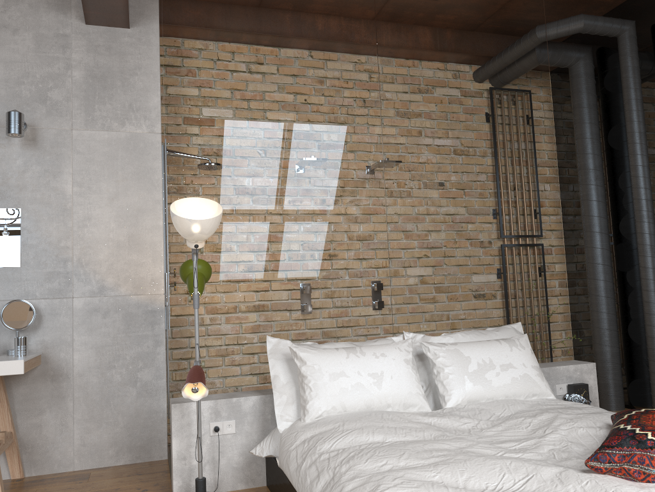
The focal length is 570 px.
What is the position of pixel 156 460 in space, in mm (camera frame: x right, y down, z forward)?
(-1137, 1426, 3770)

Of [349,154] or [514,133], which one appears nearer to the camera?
[349,154]

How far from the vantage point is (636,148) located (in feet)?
14.3

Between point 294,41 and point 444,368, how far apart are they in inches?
88.8

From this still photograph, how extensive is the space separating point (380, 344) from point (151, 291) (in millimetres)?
1626

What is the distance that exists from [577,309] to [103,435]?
4.17m

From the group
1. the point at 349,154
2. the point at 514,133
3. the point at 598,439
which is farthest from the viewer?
the point at 514,133

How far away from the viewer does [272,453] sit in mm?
2939

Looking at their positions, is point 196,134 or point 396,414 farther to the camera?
point 196,134

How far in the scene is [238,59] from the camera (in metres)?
3.57

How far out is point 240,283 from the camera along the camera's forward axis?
343 centimetres

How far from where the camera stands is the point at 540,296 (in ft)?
13.4

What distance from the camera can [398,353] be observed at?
3.12 m

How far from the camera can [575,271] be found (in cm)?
532

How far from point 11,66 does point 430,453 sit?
11.6 feet

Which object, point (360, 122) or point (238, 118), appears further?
point (360, 122)

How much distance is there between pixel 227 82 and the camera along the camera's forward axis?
3.53m

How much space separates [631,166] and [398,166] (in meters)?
1.95

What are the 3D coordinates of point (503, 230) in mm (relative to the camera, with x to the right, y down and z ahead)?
(1254, -111, 4035)

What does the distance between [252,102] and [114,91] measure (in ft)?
3.56

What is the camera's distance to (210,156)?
3455 mm

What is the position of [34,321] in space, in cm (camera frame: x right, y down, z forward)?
(-188, 49, 364)

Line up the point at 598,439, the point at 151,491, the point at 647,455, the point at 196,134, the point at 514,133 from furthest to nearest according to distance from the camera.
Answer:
1. the point at 514,133
2. the point at 196,134
3. the point at 151,491
4. the point at 598,439
5. the point at 647,455
